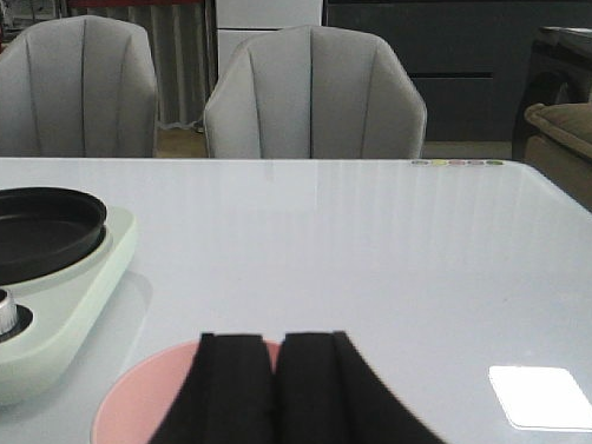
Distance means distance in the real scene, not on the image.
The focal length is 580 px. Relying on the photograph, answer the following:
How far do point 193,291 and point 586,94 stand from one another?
5.309 feet

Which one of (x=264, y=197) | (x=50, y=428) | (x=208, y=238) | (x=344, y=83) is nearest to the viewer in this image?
(x=50, y=428)

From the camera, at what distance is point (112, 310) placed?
50.5 centimetres

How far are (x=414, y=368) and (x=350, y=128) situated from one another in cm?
95.0

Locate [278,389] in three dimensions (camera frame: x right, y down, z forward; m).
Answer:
(-0.003, 0.029, 0.100)

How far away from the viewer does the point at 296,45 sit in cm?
134.3

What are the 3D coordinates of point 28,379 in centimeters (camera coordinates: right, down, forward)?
(-16.5, 9.8, 35.4)

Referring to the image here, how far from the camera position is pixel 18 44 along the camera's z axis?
153.2 centimetres

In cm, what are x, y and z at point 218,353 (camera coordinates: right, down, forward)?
(-1.4, 2.5, 10.8)

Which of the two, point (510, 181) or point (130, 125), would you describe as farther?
point (130, 125)

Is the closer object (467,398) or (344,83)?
(467,398)

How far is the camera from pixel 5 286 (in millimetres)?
418

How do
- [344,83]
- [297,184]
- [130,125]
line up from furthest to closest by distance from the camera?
[130,125] > [344,83] > [297,184]

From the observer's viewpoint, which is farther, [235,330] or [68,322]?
[235,330]

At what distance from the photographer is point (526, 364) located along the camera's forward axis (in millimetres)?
454

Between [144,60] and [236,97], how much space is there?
1.266 ft

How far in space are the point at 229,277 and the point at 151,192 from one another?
0.877ft

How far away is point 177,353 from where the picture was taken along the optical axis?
355mm

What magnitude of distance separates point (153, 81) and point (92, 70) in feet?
0.688

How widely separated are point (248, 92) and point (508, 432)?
3.436ft

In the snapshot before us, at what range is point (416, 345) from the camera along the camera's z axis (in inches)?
18.56

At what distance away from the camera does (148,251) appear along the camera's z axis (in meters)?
0.616

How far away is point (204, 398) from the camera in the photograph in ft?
0.308
